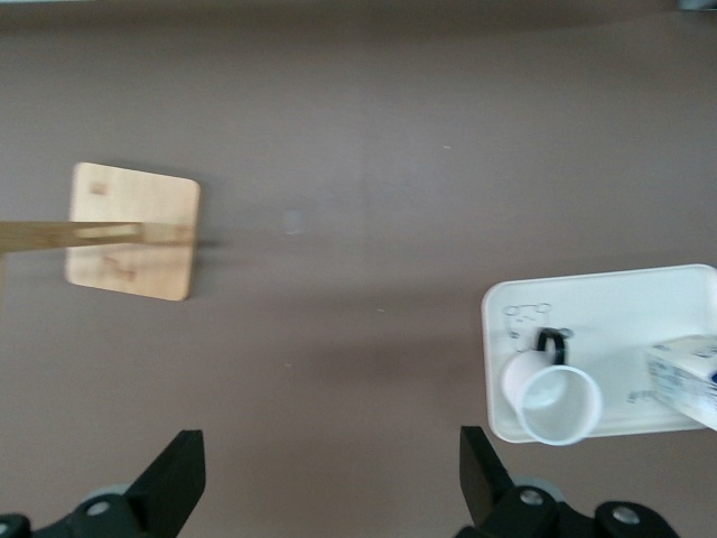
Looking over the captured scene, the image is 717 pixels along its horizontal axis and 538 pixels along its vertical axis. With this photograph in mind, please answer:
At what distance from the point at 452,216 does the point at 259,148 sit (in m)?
0.263

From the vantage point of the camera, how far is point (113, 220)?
22.09 inches

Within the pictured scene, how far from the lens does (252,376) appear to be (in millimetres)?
587

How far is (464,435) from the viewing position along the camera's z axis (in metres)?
0.143

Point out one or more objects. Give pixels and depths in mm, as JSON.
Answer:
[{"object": "milk", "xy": [686, 376], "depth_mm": 504}, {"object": "cup", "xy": [555, 404], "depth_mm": 582}, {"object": "tray", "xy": [610, 308], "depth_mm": 566}]

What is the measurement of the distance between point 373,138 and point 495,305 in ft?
0.878

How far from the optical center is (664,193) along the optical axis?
1.803 feet

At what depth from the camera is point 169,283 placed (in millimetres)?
567

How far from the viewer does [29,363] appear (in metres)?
0.593

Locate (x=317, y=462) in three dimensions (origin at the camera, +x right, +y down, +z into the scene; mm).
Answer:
(-61, 260, 598)

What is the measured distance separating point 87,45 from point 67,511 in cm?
63.6

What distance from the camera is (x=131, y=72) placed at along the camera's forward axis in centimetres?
55.0

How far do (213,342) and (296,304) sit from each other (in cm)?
12.5

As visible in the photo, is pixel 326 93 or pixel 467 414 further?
pixel 467 414

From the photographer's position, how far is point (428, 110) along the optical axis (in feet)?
1.793

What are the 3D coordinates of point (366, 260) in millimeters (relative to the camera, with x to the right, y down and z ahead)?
(6, -17, 568)
